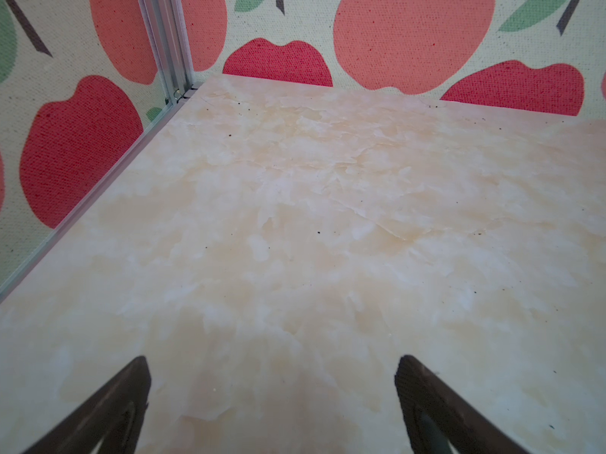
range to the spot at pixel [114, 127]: 30.0 cm.
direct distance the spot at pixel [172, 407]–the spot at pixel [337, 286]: 12.0 cm.
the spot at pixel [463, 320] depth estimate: 18.2 cm.
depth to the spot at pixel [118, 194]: 21.7 cm.
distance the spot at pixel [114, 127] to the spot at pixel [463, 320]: 40.8 cm.
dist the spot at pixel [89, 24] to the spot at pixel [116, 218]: 21.3 cm.
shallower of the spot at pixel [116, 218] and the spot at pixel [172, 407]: The spot at pixel [172, 407].
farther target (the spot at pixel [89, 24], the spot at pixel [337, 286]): The spot at pixel [89, 24].
